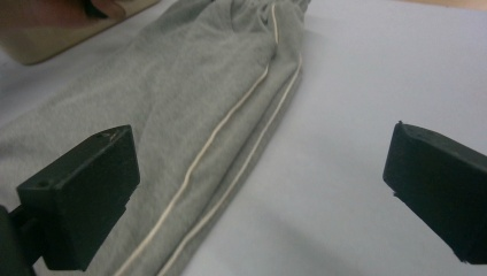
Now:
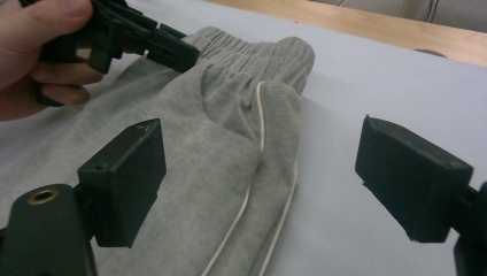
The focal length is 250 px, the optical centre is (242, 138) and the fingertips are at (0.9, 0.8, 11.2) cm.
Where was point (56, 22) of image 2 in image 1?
out of view
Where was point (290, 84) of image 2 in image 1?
[296, 3]
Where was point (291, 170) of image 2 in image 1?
[297, 54]
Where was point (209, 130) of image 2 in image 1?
[237, 37]
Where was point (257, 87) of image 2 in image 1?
[272, 7]
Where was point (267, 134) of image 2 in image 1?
[280, 36]
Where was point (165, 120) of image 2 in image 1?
[204, 30]
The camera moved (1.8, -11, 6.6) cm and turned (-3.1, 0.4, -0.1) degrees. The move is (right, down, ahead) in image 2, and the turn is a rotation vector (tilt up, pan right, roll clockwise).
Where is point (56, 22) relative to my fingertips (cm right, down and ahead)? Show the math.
Same point in image 1: out of view, so can't triangulate
Depth by eye ≈ 18.2 cm
Right of the camera ≈ -13.7 cm
Down from the camera ≈ -8.6 cm
From the fingertips = (right, down, depth) - fingertips = (-13.7, -8.6, 18.2) - (0.9, 0.8, 11.2) = (-14.6, -9.4, 7.0) cm
Would closing now pinch that exact spot? no
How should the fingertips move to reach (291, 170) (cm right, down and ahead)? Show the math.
Same point in image 1: (297, 54)
Lens distortion: small
Without the rotation = (297, 54) rotated by (3.1, -0.4, 0.1) degrees = (296, 39)
Shift in y = 39 - 170 = -131 px
Pixels from centre = 39 - 138 = -99 px
Depth = (focal length × move down - pixels from centre × move ahead) / shift = (250 × (-11) - (-99) × 6.6) / (-131) = (-2750 - (-653.4)) / (-131) = -2096.6 / (-131) = 16.0 cm
Right of the camera = (x - centre x) × depth / focal length = (291 - 242) × 16.0 / 250 = 3.1 cm
Down from the camera = (y - centre y) × depth / focal length = (170 - 138) × 16.0 / 250 = 2.0 cm
From the fingertips = (right, down, depth) - fingertips = (3.1, 2.0, 16.0) - (0.9, 0.8, 11.2) = (2.2, 1.2, 4.8) cm
Would closing now pinch that exact spot? no
